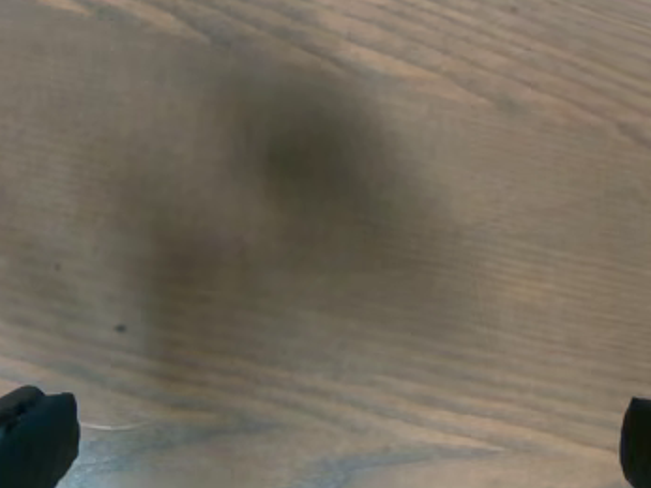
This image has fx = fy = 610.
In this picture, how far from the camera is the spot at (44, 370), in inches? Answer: Roughly 10.2 inches.
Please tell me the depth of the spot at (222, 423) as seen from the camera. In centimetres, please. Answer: Roughly 26.7 centimetres.
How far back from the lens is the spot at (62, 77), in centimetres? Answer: Roughly 29.6 centimetres.
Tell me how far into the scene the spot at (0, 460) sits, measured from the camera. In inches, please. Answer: Roughly 3.4 inches.
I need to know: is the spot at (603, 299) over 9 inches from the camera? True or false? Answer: True.
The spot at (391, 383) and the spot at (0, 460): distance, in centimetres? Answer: Roughly 21.5 centimetres.
